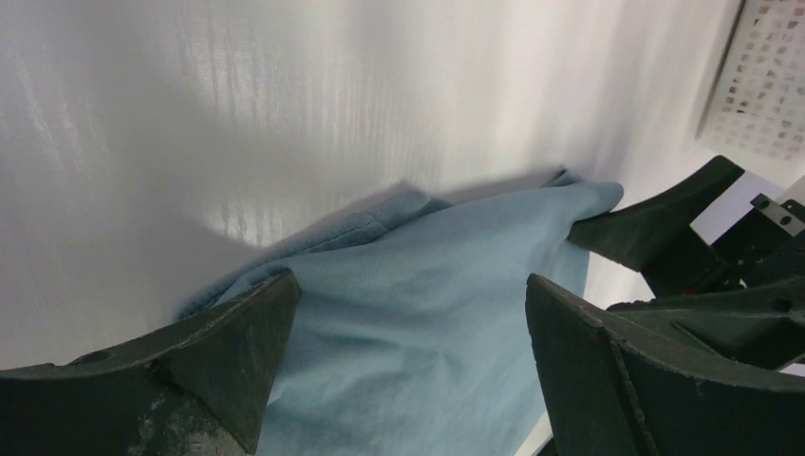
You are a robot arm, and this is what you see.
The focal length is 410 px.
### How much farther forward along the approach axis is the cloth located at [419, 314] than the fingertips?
1.3cm

